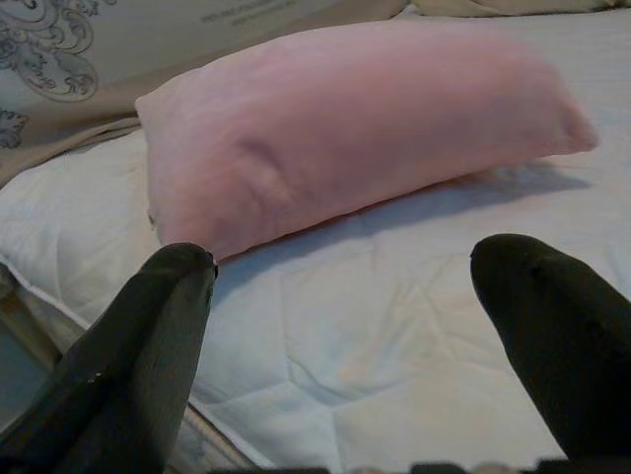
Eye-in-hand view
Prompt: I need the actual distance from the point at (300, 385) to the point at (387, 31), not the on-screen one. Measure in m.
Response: 0.28 m.

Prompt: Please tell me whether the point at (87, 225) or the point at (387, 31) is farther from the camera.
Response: The point at (87, 225).

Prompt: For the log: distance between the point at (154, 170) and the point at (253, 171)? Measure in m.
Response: 0.08 m.

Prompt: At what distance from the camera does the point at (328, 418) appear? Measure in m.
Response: 0.26 m.

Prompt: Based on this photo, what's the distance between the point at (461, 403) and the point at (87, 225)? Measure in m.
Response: 0.42 m.

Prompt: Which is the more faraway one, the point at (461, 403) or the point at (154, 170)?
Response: The point at (154, 170).

